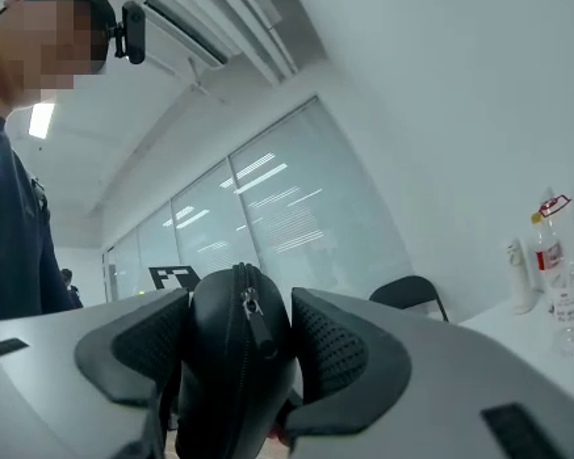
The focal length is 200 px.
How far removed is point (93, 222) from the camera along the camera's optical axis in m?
3.306

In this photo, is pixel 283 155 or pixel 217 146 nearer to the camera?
pixel 283 155

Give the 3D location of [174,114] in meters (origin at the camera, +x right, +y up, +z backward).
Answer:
(-1.612, 1.666, -2.256)

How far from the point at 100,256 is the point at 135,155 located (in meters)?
2.681

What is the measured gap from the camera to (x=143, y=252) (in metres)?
2.575

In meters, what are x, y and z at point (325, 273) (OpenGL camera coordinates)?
(0.297, -0.342, -1.582)

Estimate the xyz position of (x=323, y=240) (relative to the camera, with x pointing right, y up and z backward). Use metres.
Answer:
(0.287, -0.089, -1.590)

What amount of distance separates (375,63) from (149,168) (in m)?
3.208

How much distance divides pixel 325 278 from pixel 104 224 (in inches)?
178.48

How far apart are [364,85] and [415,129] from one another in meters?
0.600

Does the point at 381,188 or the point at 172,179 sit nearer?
the point at 381,188

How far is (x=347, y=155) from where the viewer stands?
4.936 ft

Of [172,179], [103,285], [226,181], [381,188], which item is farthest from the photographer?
[103,285]

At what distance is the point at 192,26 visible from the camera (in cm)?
94.1

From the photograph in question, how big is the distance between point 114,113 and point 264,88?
2.016 meters

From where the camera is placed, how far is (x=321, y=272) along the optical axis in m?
1.595

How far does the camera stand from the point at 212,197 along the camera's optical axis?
2065 millimetres

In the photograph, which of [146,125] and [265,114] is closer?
[265,114]

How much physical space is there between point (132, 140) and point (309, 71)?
2.662 metres

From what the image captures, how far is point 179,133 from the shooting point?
2299mm

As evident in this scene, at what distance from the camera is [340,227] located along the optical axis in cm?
153.7

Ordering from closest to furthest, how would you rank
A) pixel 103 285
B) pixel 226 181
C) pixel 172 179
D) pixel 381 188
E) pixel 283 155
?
1. pixel 381 188
2. pixel 283 155
3. pixel 226 181
4. pixel 172 179
5. pixel 103 285

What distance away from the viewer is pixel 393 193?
135.3 centimetres
